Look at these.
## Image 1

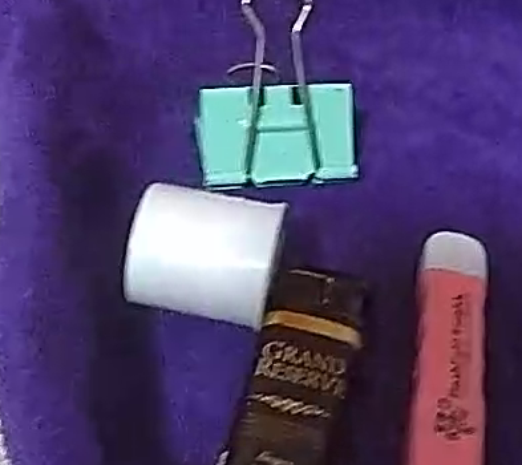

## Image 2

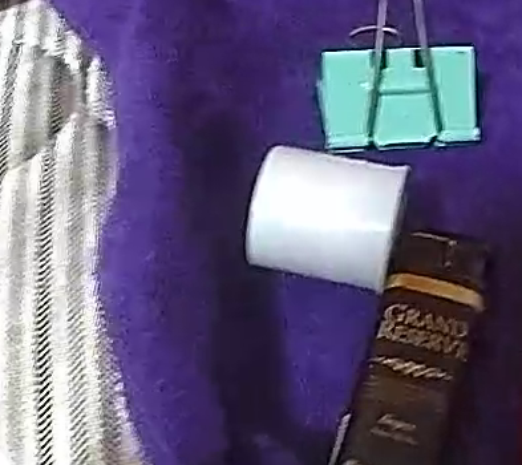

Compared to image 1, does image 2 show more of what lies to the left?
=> yes
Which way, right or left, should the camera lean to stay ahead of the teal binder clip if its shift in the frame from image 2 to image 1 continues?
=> left
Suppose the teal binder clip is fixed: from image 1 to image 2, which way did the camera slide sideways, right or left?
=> left
